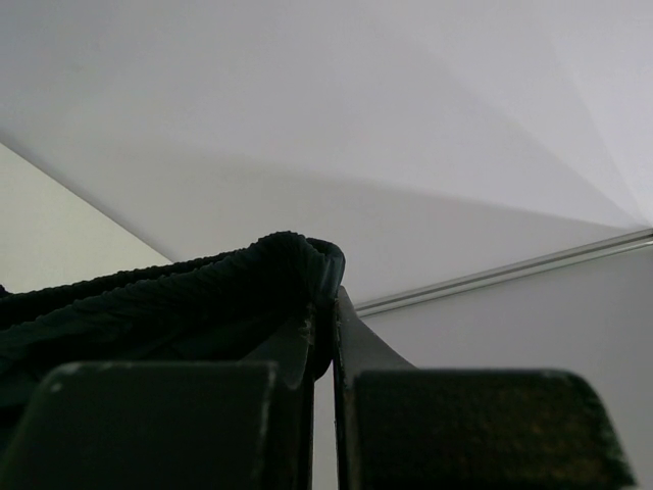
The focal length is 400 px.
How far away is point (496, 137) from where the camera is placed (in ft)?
1.980

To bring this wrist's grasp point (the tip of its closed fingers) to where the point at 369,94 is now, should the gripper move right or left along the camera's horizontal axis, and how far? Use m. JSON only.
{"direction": "right", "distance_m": 0.063}

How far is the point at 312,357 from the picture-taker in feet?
0.286

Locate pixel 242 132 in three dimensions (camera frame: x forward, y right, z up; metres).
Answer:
(0.557, -0.111, 0.160)

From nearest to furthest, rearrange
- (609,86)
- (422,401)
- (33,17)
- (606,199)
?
(422,401) < (33,17) < (609,86) < (606,199)

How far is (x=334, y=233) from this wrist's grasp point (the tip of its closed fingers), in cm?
61.9

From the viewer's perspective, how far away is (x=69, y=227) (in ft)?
2.056

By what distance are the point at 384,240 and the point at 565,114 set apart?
0.368 metres

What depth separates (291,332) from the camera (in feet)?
0.339

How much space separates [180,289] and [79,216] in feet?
1.997

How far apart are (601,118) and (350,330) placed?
0.670m

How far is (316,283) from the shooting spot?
0.131 m

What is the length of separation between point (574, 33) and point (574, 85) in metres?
0.081

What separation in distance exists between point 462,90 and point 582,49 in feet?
0.481

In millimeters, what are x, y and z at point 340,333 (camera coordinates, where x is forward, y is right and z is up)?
(102, 4, -21)

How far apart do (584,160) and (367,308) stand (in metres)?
0.570

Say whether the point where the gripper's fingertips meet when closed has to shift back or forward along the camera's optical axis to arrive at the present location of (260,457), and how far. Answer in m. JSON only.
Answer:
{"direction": "back", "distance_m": 0.115}

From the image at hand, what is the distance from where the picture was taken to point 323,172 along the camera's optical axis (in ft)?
2.074

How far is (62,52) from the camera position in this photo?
453 mm

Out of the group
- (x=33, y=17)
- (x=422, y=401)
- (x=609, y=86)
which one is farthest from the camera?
(x=609, y=86)

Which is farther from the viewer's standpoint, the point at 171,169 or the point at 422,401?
the point at 171,169

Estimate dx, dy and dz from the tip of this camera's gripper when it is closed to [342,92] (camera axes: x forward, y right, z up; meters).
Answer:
(0.369, 0.027, 0.218)

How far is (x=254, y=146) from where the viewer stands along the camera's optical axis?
580mm

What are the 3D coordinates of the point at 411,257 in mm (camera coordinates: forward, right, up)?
(865, 190, -21)

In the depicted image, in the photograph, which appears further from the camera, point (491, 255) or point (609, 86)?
point (491, 255)

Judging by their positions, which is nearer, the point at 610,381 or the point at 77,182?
the point at 77,182

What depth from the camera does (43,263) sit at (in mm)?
571
